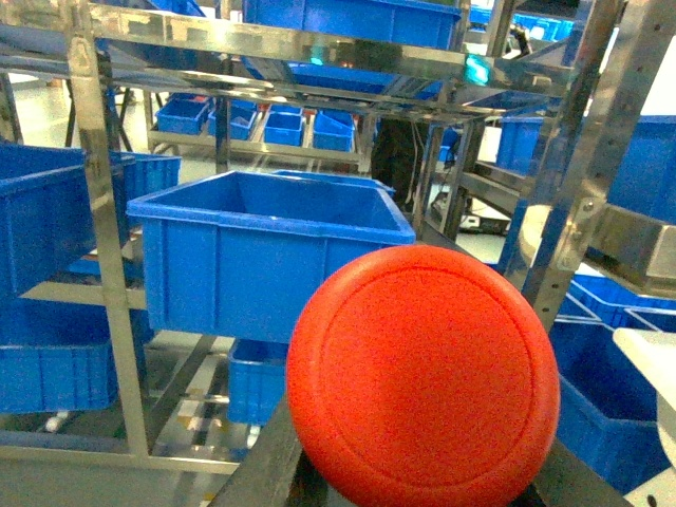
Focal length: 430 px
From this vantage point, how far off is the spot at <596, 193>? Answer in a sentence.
The camera is separated from the spot at <596, 193> by 26.7 inches.

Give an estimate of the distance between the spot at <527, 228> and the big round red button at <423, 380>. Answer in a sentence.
Going straight from the spot at <527, 228> to the big round red button at <423, 380> covers 27.0 inches.

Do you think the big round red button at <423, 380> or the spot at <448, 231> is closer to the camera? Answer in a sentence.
Of the big round red button at <423, 380> and the spot at <448, 231>, the lower depth value goes to the big round red button at <423, 380>.

